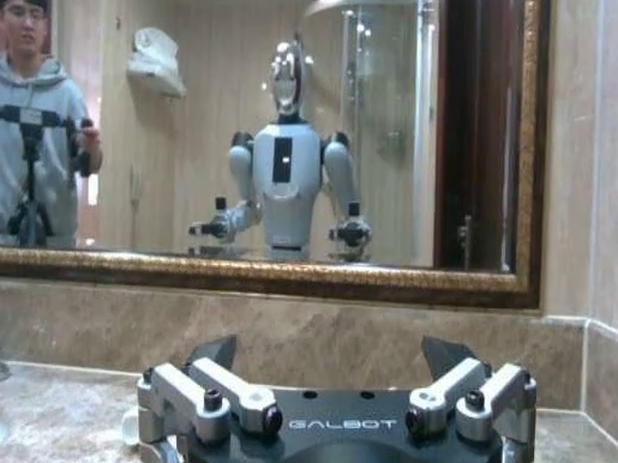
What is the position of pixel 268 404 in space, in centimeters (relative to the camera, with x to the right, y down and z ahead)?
(-1.4, 4.3, 13.0)

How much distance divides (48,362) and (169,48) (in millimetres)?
2369

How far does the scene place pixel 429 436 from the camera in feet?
0.424

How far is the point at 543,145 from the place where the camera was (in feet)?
2.219

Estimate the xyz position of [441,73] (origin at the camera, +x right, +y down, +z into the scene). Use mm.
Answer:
(601, -540, 1767)

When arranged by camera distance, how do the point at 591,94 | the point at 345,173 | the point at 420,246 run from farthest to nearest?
the point at 420,246
the point at 345,173
the point at 591,94

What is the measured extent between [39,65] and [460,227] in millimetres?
1941

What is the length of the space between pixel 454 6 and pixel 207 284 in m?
1.527

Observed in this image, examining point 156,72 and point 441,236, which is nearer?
point 441,236

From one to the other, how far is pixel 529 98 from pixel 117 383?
83.5 cm

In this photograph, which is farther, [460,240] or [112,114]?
[112,114]

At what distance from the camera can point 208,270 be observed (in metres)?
0.727

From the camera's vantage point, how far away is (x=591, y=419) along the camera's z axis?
65.9cm

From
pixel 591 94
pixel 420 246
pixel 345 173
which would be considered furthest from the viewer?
pixel 420 246

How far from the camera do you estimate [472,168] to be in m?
1.672

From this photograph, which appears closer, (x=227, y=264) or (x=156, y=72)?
(x=227, y=264)

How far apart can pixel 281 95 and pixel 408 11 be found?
4.277 ft

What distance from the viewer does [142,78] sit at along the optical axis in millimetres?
2630

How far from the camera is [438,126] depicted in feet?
5.886

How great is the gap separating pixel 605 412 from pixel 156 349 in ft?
2.556

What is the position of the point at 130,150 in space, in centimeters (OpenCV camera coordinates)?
(-118.7, -40.3, 257.7)

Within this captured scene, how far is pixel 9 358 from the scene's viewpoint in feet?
2.586

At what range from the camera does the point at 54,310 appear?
77.6 centimetres
